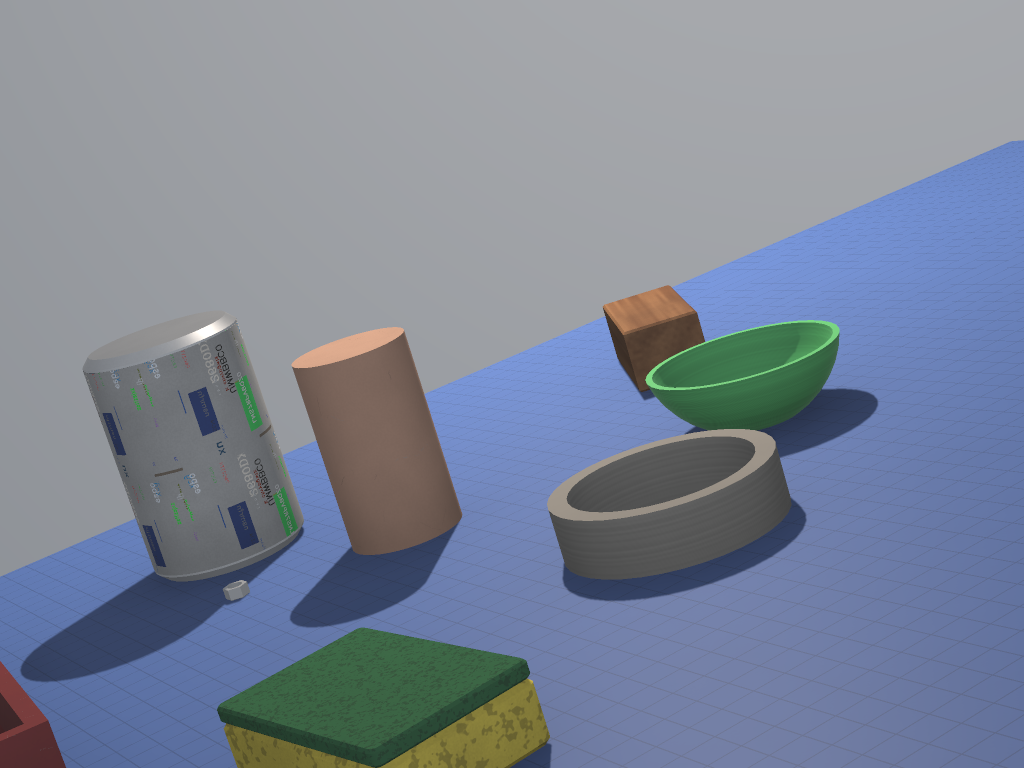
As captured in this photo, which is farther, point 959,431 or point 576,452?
point 576,452

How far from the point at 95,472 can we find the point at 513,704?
125.69 inches

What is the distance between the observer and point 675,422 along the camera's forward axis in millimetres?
895

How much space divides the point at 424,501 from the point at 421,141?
8.266ft

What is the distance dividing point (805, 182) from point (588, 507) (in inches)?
96.75

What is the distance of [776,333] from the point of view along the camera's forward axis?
889 millimetres

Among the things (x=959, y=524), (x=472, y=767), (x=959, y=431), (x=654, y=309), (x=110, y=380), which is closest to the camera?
(x=472, y=767)

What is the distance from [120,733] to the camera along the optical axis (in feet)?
2.324

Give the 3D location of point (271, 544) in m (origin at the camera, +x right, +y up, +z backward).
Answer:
(-0.111, -0.074, -0.875)

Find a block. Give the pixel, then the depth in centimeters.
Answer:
(651,330), 96.0 centimeters

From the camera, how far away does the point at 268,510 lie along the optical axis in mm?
875

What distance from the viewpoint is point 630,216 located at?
324.3cm

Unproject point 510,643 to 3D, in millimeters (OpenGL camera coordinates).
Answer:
(-1, -93, -679)

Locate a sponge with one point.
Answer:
(388, 708)

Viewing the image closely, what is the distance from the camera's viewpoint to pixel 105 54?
11.159ft

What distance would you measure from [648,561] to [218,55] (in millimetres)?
2780

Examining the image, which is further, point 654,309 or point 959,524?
point 654,309

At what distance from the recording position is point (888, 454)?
2.487 ft

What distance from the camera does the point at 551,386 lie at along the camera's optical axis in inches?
40.82
